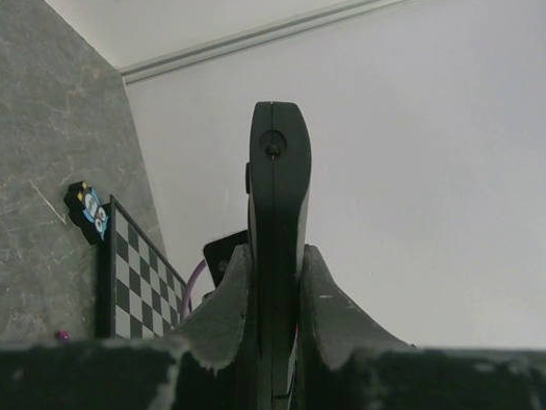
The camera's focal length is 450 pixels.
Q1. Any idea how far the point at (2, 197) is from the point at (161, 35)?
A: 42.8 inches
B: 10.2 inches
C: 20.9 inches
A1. C

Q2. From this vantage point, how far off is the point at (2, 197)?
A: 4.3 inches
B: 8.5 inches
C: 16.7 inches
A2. C

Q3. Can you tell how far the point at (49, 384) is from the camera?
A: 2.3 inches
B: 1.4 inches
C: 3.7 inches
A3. B

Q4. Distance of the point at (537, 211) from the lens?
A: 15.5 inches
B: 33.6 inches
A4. B

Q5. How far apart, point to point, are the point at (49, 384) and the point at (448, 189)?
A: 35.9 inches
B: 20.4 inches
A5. A

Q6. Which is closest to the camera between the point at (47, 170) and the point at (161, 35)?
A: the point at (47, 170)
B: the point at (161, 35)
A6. A

